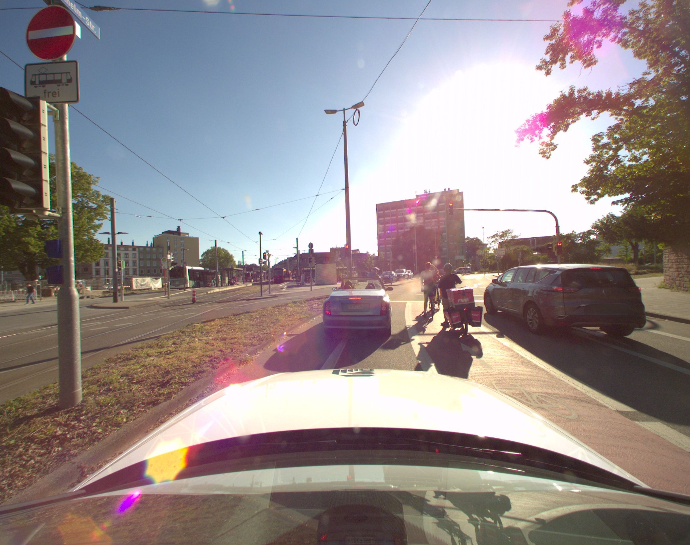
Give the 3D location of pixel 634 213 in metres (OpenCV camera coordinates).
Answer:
(15.16, -3.03, 13.75)

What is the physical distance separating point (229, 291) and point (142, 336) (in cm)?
2334

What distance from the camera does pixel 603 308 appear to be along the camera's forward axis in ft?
17.3

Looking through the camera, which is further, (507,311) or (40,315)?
(40,315)

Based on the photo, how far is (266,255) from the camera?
22.0 metres

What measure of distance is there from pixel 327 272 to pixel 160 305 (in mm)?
20992

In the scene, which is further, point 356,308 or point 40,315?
point 40,315

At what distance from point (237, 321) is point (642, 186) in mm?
19404

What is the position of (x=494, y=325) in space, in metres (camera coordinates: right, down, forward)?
(4.02, 1.48, 7.16)

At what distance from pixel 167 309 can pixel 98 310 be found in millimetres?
4549

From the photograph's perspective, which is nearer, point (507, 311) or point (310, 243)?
point (507, 311)

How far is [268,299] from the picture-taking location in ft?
55.5

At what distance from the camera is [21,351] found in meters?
5.92

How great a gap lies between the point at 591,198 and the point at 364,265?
53194 mm

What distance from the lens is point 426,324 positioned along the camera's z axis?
7.43 meters

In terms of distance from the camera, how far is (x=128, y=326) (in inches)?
345

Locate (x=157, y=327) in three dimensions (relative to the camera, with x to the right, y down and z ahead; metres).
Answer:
(-6.16, 1.80, 8.28)

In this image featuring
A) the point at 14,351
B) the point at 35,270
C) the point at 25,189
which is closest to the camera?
the point at 25,189

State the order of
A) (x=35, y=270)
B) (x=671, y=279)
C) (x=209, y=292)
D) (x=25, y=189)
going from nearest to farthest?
(x=25, y=189), (x=671, y=279), (x=209, y=292), (x=35, y=270)

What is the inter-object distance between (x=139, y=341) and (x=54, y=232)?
145 feet

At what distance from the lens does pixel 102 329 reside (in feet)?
27.6

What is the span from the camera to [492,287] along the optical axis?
8.85m

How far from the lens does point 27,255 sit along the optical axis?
36.5m
